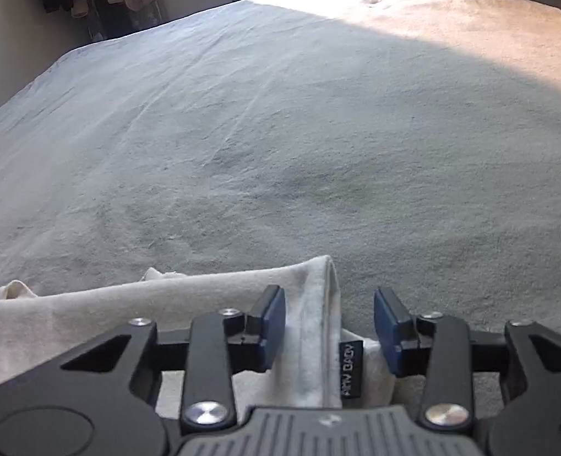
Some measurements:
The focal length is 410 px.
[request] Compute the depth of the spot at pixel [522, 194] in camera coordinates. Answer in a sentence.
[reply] The depth is 20.9 cm.
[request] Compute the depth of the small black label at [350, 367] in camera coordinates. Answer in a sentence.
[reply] The depth is 13.7 cm.
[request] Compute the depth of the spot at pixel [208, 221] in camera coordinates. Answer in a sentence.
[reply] The depth is 28.8 cm.
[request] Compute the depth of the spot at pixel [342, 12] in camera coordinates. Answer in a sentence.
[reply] The depth is 65.8 cm.
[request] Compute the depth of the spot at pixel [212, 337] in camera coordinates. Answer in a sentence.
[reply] The depth is 8.7 cm.
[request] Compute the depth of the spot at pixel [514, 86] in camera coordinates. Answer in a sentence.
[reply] The depth is 29.9 cm.
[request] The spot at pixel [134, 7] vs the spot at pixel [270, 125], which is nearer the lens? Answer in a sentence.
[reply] The spot at pixel [270, 125] is closer.
